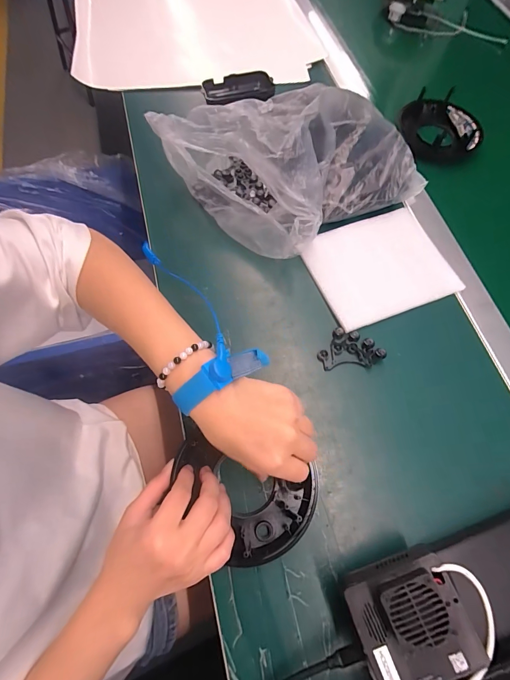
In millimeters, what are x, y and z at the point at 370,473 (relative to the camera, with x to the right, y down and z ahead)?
(113, 130, 318)

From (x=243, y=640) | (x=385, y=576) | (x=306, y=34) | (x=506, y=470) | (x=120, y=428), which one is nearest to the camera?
(x=385, y=576)

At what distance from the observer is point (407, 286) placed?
1.307 ft

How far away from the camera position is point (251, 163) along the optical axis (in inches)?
15.06

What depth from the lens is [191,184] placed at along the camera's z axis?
1.487 ft

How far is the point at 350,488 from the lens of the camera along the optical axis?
0.313m

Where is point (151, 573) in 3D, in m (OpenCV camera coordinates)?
(-0.077, 0.175, 0.248)

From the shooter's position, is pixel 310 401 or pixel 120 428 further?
pixel 120 428

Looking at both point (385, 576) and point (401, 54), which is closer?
point (385, 576)

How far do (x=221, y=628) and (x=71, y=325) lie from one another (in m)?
0.298

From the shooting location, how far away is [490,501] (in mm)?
305

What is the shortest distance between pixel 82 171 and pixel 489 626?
890mm

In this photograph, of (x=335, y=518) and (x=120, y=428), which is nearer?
(x=335, y=518)

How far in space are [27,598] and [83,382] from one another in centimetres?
37.1

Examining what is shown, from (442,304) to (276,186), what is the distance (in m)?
0.239

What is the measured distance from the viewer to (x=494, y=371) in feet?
1.201

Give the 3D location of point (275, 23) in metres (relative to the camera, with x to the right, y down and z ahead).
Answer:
(0.044, -0.645, 0.697)

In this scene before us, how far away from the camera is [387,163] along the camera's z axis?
435 millimetres

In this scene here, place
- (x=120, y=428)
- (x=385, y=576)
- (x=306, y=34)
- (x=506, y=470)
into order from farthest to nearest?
(x=306, y=34) → (x=120, y=428) → (x=506, y=470) → (x=385, y=576)

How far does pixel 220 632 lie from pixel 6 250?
0.339m

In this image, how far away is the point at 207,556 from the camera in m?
0.261

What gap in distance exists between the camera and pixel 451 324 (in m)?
0.385

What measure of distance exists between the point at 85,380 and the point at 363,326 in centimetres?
49.0
